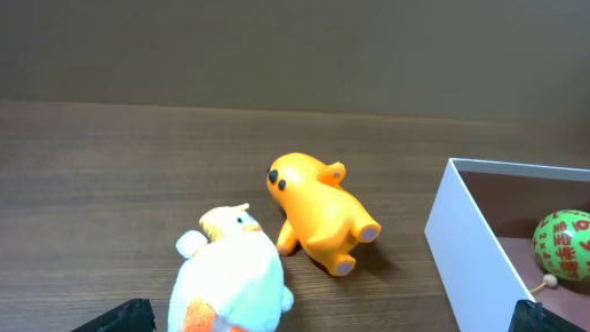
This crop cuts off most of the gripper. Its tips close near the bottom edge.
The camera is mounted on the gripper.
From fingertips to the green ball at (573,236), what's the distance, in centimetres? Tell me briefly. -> 31.2 cm in a straight line.
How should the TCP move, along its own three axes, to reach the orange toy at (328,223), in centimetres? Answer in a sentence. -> Shift 0.4 cm left, 9.0 cm down and 19.1 cm forward.
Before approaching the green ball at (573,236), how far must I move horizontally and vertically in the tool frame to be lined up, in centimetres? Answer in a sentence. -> To center the green ball at (573,236) on the tool axis, the gripper moves 21.1 cm right and 11.0 cm down.
